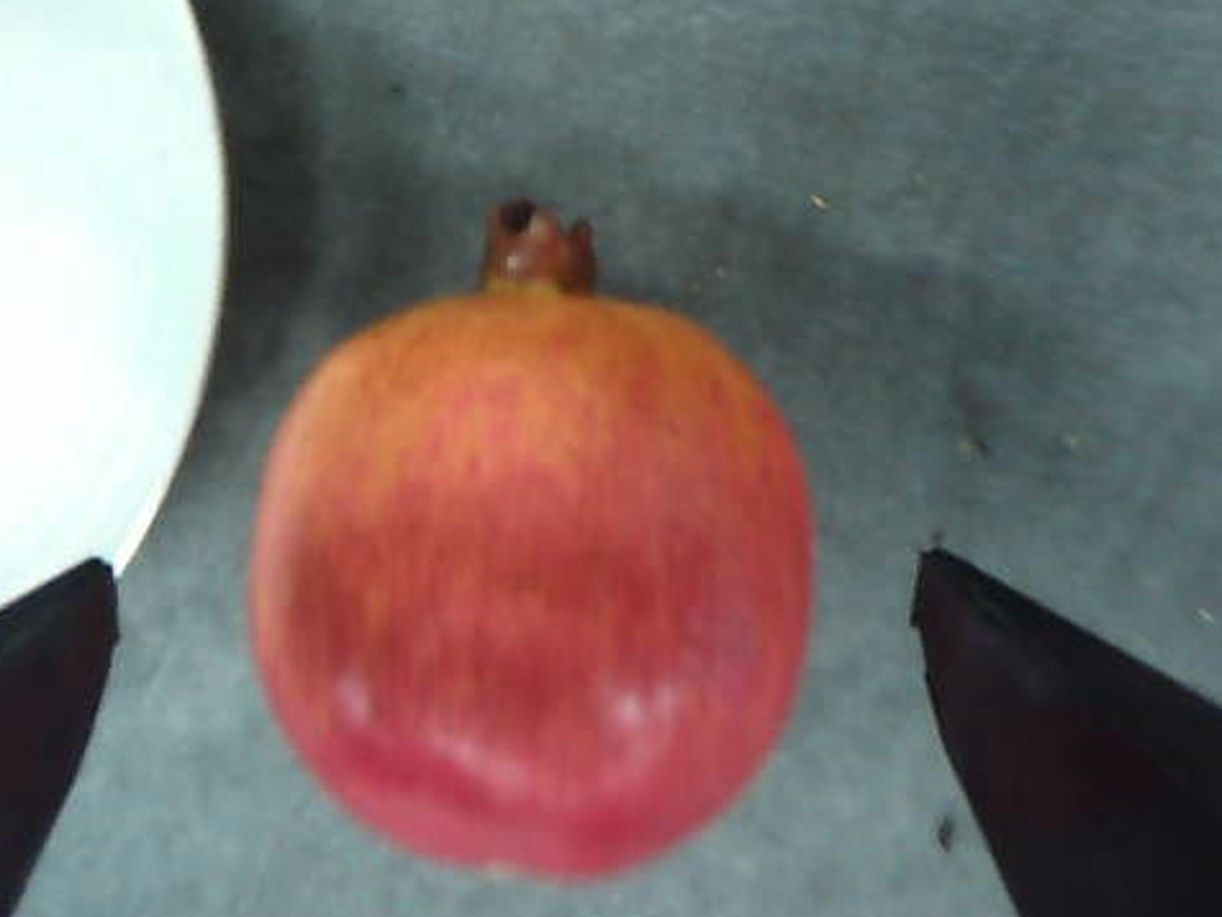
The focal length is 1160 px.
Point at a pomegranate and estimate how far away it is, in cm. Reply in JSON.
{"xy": [532, 556], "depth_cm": 12.7}
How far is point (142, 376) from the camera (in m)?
0.197
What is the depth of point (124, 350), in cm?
20.1
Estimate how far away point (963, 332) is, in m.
0.188
